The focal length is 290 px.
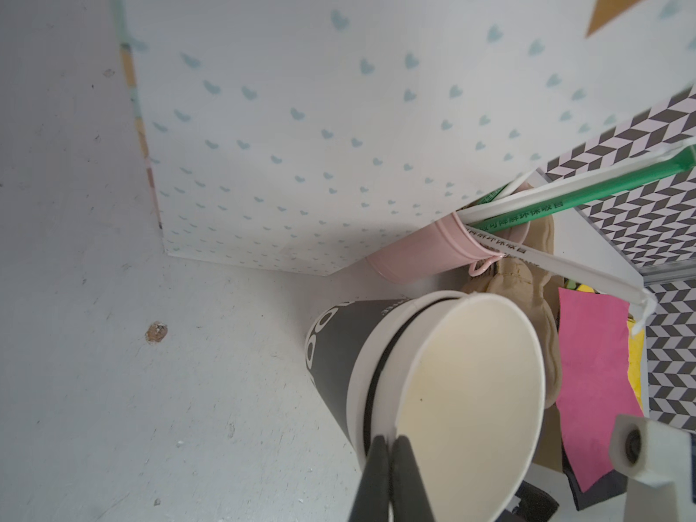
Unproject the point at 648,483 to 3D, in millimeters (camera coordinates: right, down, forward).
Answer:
(168, 116, 133)

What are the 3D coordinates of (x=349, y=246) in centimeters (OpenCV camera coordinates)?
(0.3, -0.7, 17.4)

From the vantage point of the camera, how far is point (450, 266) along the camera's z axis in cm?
23.3

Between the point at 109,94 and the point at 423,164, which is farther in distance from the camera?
the point at 109,94

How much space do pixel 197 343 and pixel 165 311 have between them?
0.091ft

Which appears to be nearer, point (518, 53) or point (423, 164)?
point (518, 53)

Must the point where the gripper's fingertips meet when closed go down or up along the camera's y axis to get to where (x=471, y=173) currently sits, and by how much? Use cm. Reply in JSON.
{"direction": "up", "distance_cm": 8.7}

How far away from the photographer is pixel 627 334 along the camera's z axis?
0.38 metres

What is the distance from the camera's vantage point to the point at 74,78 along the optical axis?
21.4 cm

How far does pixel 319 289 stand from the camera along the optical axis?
0.830 ft

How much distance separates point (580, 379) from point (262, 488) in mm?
375

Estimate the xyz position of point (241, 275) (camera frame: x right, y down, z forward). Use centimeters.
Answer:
(-7.7, 1.2, 22.9)

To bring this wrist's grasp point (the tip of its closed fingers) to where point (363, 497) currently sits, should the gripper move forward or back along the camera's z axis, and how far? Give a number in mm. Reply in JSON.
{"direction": "back", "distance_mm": 27}

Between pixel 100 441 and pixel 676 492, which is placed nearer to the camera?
pixel 676 492

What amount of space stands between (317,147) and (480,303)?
0.08 m

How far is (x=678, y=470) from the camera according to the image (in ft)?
0.41

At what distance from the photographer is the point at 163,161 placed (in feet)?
0.34

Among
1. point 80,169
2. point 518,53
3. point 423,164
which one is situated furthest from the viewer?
point 80,169

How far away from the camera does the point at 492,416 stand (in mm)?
133

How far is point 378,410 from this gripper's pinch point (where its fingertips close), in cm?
1.2

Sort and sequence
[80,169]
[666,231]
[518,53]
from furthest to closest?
[666,231]
[80,169]
[518,53]

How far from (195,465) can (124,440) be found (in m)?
0.04

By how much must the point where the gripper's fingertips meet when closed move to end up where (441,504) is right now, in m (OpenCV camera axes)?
(0.030, 0.042, 0.027)

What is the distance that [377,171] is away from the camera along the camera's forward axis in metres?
0.10

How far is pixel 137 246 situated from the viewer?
8.10 inches

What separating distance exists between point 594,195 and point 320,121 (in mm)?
202
